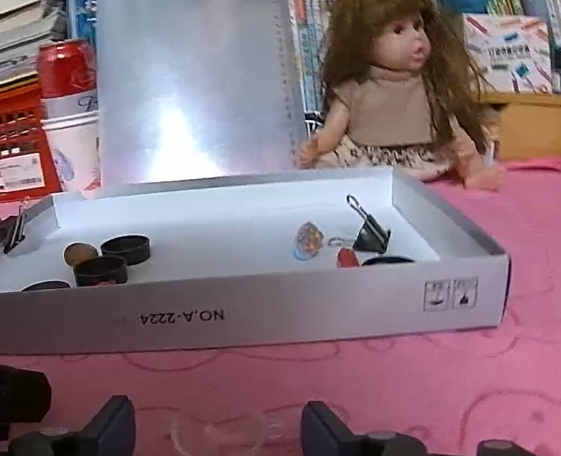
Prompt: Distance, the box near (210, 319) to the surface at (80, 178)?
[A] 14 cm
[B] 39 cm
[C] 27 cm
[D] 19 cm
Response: [B]

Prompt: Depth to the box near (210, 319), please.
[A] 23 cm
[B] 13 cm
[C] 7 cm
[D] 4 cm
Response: [A]

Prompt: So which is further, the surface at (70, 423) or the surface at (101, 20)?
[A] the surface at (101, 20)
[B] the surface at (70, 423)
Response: [A]

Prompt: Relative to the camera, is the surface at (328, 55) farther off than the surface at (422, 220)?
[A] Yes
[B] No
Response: [A]

